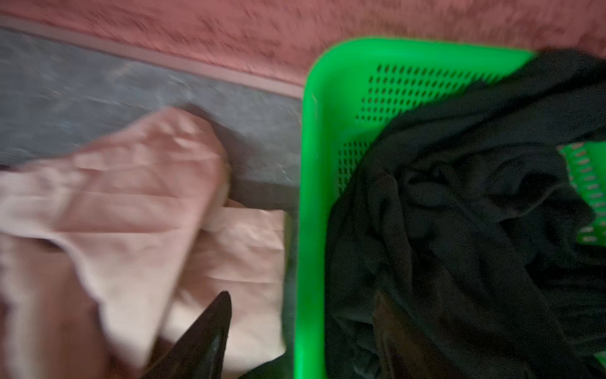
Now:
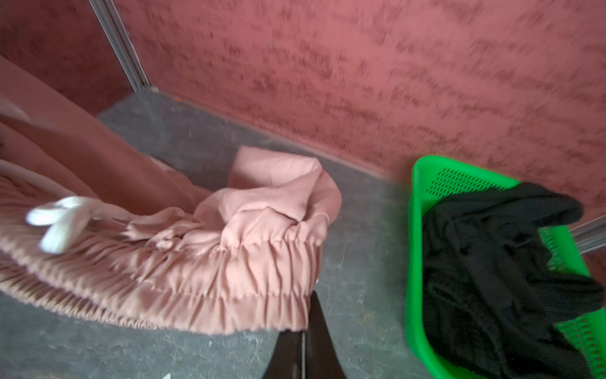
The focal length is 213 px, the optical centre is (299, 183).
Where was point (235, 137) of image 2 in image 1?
[51, 74]
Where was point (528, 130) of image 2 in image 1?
out of view
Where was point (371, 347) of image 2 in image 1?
out of view
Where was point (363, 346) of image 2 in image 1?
out of view
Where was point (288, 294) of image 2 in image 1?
moved
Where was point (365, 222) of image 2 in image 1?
hidden
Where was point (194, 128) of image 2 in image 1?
out of view
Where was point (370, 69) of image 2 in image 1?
out of view
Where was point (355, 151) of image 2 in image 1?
[296, 63]
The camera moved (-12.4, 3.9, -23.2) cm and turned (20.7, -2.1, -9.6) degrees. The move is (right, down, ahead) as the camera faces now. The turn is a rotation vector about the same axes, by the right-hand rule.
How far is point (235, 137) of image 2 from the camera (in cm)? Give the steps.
Match in image 1: (51, 74)
Lens distortion: small, but non-square pixels can throw off triangulation
Estimated depth ≈ 55.2 cm
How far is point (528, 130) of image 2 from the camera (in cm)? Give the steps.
Match in image 1: out of view, so can't triangulate
Estimated depth ≈ 37.4 cm
